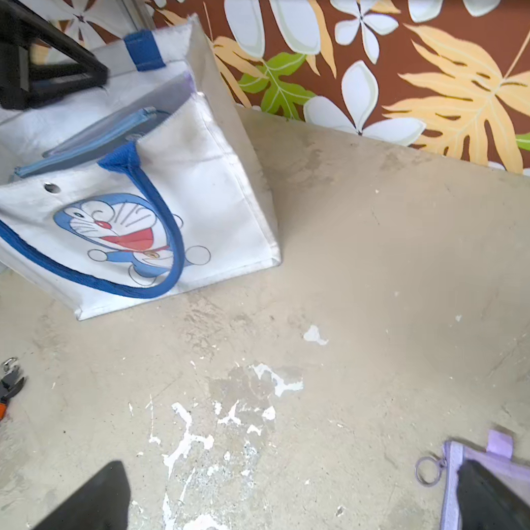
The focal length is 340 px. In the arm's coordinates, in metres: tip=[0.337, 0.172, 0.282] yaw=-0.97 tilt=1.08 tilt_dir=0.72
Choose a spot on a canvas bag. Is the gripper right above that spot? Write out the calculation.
Canvas bag: pixel (94, 226)
Spot straight below the gripper: (355, 524)
Offset right in the picture ≈ -0.254 m
Offset up in the picture ≈ 0.252 m
Picture right, in the arm's axes = (cos(yaw), sin(yaw)) = (cos(-0.97), sin(-0.97)) = (0.565, -0.825)
Picture up, in the arm's axes = (-sin(yaw), cos(yaw)) = (0.825, 0.565)
Move = offset right × picture right + offset up × picture up = -0.254 × (0.565, -0.825) + 0.252 × (0.825, 0.565) = (0.064, 0.352) m
New position = tip + move = (0.337, 0.172) + (0.064, 0.352) = (0.401, 0.524) m
Distance to move = √(0.064² + 0.352²) = 0.358 m
Lined up (within 0.02 m)? 0.358 ≥ 0.02, so no
